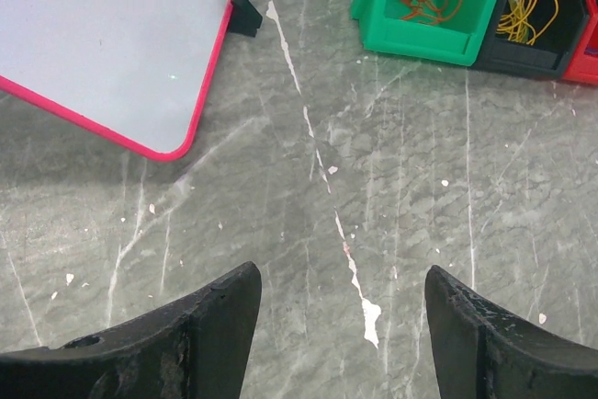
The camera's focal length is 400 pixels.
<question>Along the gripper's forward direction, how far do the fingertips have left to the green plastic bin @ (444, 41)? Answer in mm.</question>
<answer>294</answer>
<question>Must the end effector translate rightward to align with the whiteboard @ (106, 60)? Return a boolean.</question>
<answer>False</answer>
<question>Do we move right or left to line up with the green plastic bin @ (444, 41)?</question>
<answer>right</answer>
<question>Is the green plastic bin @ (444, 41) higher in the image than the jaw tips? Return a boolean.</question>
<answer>True</answer>
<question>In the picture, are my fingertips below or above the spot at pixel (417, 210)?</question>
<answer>Below</answer>
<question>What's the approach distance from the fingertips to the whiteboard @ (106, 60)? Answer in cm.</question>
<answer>15.0</answer>
